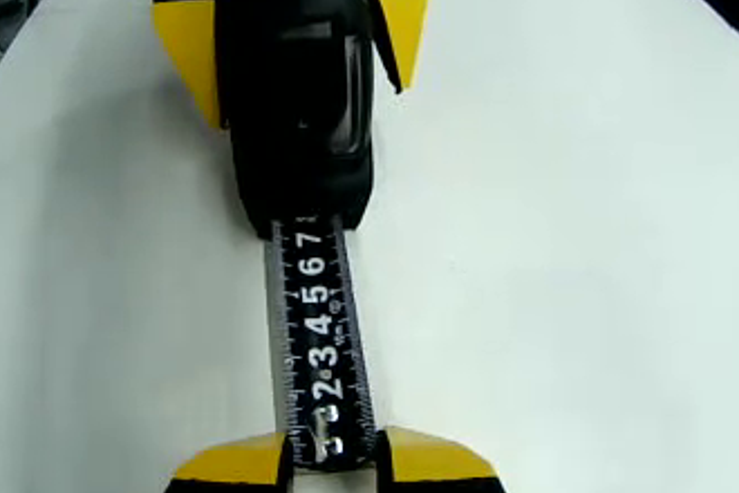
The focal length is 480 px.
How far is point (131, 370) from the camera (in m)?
0.139
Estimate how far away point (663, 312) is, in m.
0.139
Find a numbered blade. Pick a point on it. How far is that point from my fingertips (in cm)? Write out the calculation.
Where the fingertips would meet: at (334, 430), depth ≈ 12.5 cm
Numbered blade: at (314, 310), depth ≈ 13.7 cm
Forward = object depth - fingertip depth = 13.7 - 12.5 = 1.2 cm
Right of the fingertips ≈ -0.6 cm
Down from the fingertips ≈ -3.3 cm
Distance = √(forward² + right² + down²) = √(1.2² + (-0.6)² + (-3.3)²) = 3.6 cm
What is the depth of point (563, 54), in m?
0.227
